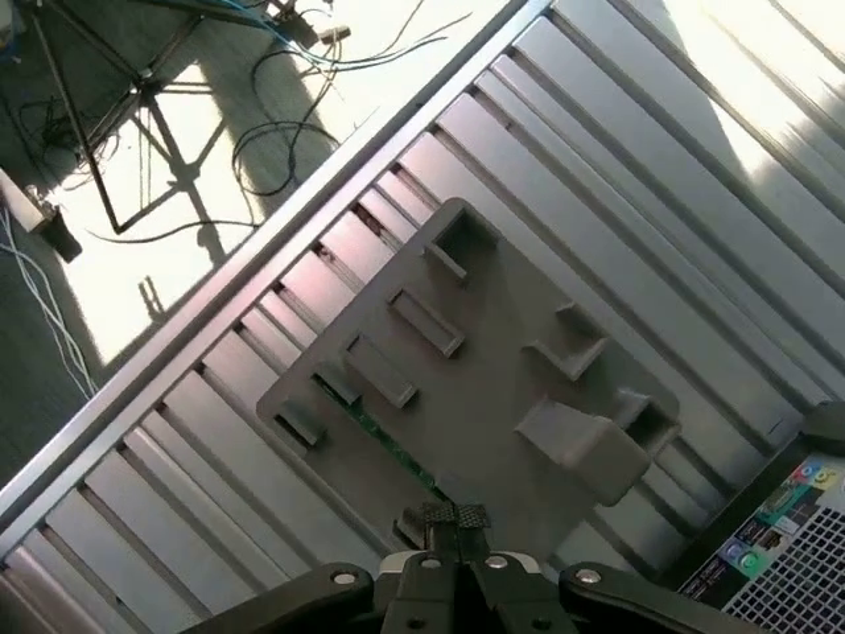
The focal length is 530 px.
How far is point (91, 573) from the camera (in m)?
0.370
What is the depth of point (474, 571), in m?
0.117
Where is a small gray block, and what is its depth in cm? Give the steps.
Position in the image: (588, 445)
Endpoints: (564, 468), (606, 419)
Apparent size = √((606 - 564)² + (468 - 419)²) = 65 px
Physical size ≈ 2.7 cm
Distance from the camera = focal length · physical size / apparent size = 530 · 2.7 / 65 = 22.0 cm
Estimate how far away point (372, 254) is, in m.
0.370
